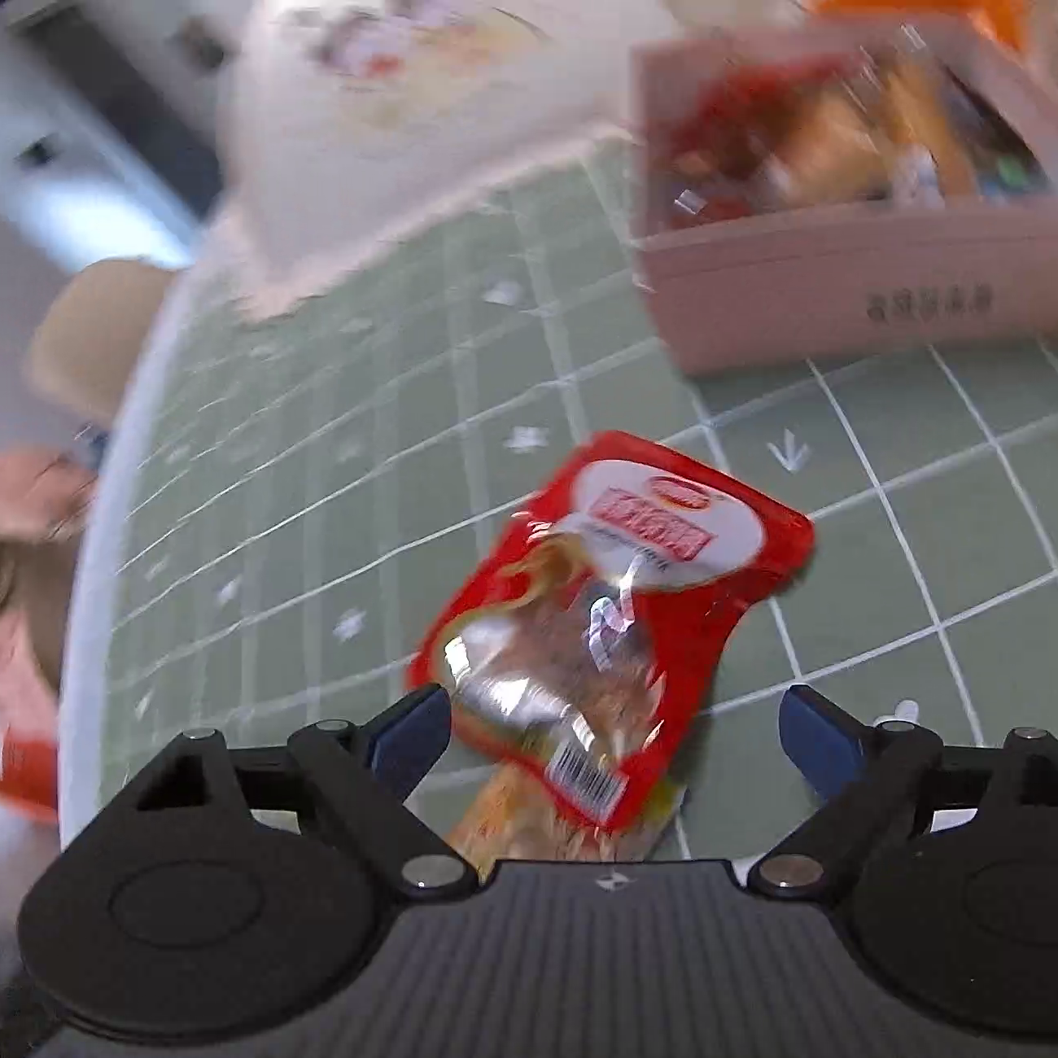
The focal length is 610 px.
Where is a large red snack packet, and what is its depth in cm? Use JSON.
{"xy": [576, 652], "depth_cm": 19.1}
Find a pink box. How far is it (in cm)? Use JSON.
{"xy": [861, 277], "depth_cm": 19.0}
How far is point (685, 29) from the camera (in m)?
0.292
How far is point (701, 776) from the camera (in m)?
0.189
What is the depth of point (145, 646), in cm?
33.7
